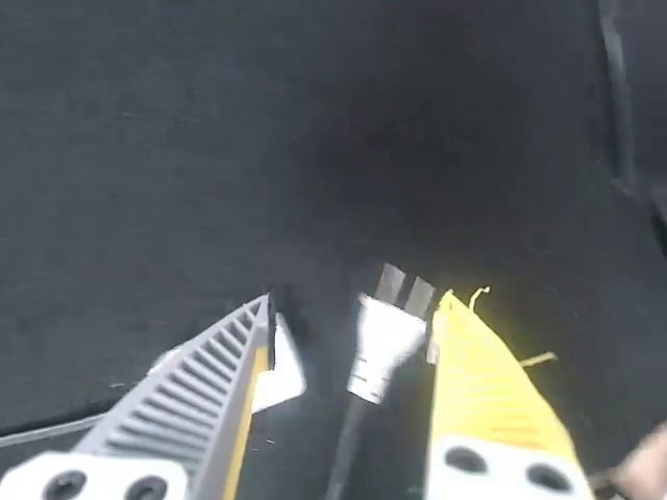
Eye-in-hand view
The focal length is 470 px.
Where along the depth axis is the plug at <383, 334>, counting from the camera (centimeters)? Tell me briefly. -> The range from the camera to the plug at <383, 334> is 20.2 cm.
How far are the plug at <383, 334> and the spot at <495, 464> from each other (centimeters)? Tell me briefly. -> Taking depth into account, the plug at <383, 334> and the spot at <495, 464> are 12.9 cm apart.
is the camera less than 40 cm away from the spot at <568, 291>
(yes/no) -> yes
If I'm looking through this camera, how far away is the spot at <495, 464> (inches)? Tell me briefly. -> The camera sees the spot at <495, 464> at a depth of 2.9 in.
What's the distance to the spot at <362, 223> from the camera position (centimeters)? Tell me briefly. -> The range from the camera to the spot at <362, 223> is 19.9 cm.
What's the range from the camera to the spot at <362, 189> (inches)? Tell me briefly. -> The camera sees the spot at <362, 189> at a depth of 7.8 in.
